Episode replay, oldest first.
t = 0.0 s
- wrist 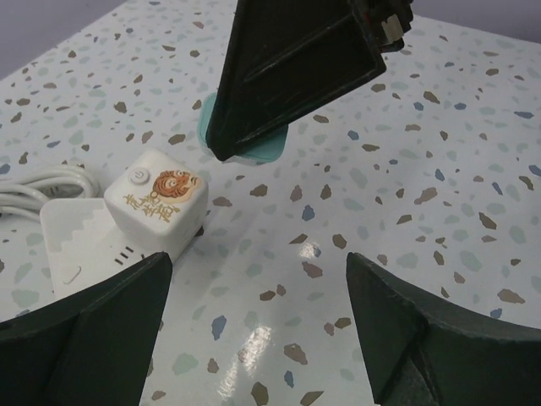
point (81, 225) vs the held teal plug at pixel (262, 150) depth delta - 12.1cm
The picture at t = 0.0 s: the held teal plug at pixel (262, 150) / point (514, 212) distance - 29.5cm
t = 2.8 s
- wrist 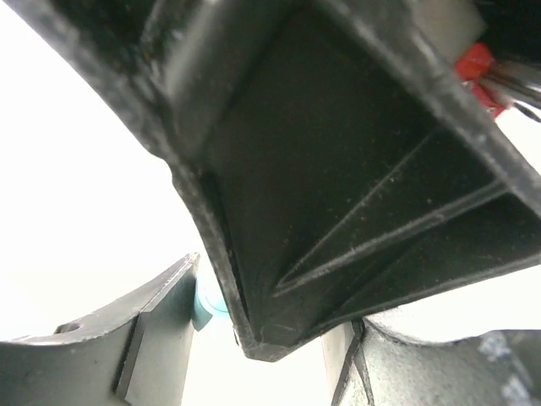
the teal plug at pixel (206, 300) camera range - 11.4cm
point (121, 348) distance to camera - 6.5cm
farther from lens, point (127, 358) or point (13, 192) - point (13, 192)
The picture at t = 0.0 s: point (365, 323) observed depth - 11.9cm
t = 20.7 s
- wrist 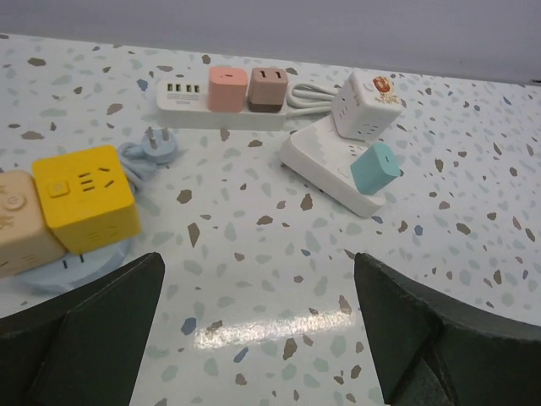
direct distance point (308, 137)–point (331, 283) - 16.6cm
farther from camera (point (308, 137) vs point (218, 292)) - point (308, 137)
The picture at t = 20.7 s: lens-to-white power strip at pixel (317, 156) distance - 37.1cm
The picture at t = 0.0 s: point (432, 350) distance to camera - 7.1cm
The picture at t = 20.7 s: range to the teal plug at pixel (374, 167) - 35.2cm
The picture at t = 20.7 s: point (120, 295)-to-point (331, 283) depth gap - 24.7cm
